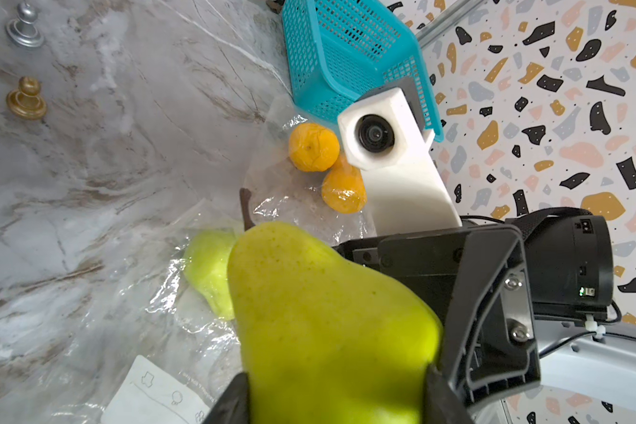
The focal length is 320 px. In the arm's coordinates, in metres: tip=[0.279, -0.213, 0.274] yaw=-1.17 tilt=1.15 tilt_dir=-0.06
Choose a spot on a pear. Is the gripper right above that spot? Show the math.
Pear: at (331, 345)
Where the gripper would land: (338, 388)
Offset right in the image: about -0.009 m
Offset up in the image: about 0.010 m
Image right, in the arm's axes = (cos(yaw), sin(yaw)) = (cos(-1.17), sin(-1.17)) = (0.390, -0.921)
Image up, in the arm's axes = (-sin(yaw), cos(yaw)) = (0.921, 0.390)
Move = offset right * image right + offset up * image up = -0.009 * (0.390, -0.921) + 0.010 * (0.921, 0.390) = (0.006, 0.012) m
Target = tip + move = (0.279, -0.213) + (0.006, 0.012) = (0.285, -0.201) m
Distance to move = sqrt(0.006^2 + 0.012^2) = 0.013 m
Lined up (within 0.02 m)? 0.013 < 0.02, so yes
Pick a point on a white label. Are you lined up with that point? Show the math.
White label: at (155, 404)
Where the gripper would land: (338, 388)
Offset right in the image: about 0.035 m (measured in the arm's xy plane; from this camera angle, the point appears left of the landing spot)
Offset up in the image: about -0.009 m
Image right, in the arm's axes = (cos(yaw), sin(yaw)) = (cos(-1.17), sin(-1.17)) = (0.390, -0.921)
Image up, in the arm's axes = (-sin(yaw), cos(yaw)) = (0.921, 0.390)
Move = offset right * image right + offset up * image up = 0.035 * (0.390, -0.921) + (-0.009) * (0.921, 0.390) = (0.005, -0.036) m
Target = tip + move = (0.279, -0.213) + (0.005, -0.036) = (0.284, -0.249) m
Distance to move = sqrt(0.005^2 + (-0.036)^2) = 0.036 m
Lined up (within 0.02 m)? 0.036 >= 0.02, so no
